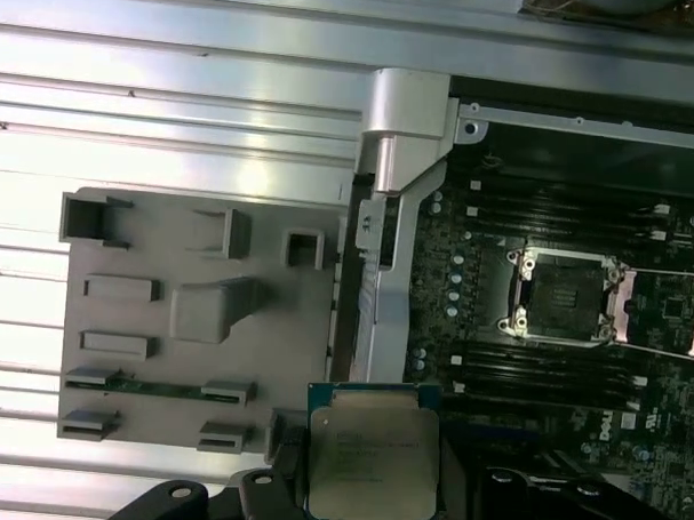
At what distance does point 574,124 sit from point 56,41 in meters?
0.40

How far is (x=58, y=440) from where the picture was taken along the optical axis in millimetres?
376

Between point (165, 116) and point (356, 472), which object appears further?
point (165, 116)

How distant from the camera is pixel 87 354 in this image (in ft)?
1.20

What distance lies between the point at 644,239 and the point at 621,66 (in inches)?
5.97

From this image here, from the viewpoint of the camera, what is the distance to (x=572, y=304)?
1.198 ft

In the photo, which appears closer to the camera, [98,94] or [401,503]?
[401,503]

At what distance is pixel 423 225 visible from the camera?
365 mm

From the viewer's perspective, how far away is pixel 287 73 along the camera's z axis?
1.232ft

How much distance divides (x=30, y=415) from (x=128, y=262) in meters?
0.16

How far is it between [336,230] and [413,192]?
0.501 ft

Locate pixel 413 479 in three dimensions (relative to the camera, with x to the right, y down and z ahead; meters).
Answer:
(0.022, 0.073, 0.148)

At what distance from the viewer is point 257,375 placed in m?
0.37

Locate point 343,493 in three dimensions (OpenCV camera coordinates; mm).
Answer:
(-1, 77, 147)

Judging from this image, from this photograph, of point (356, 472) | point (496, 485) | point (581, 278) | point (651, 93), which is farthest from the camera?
point (651, 93)

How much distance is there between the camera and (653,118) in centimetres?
21.4

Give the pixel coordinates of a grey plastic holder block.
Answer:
[165, 321]

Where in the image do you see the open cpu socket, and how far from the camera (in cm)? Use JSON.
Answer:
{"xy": [563, 295], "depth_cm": 36.5}

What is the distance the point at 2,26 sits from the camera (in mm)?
370
